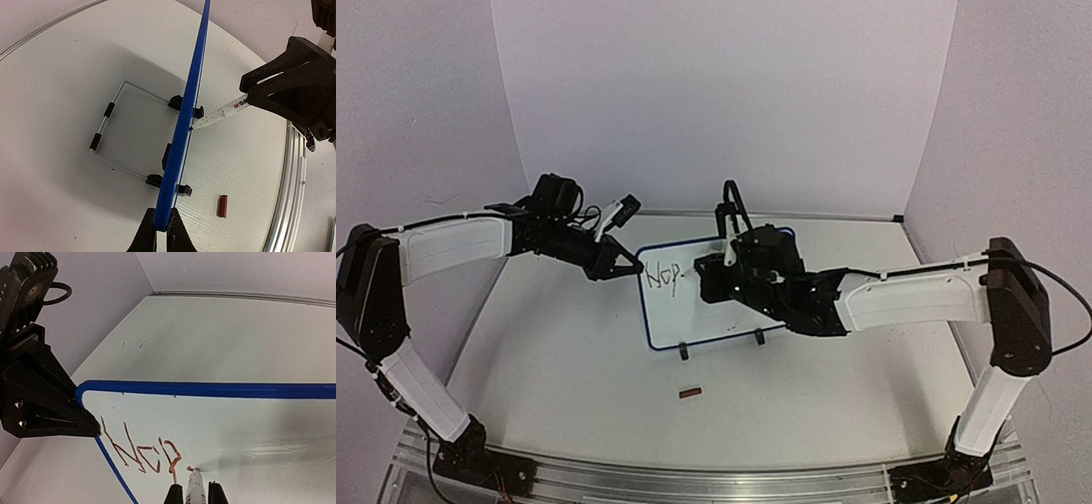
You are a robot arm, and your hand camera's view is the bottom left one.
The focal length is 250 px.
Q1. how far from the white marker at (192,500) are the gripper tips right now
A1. 0.014 m

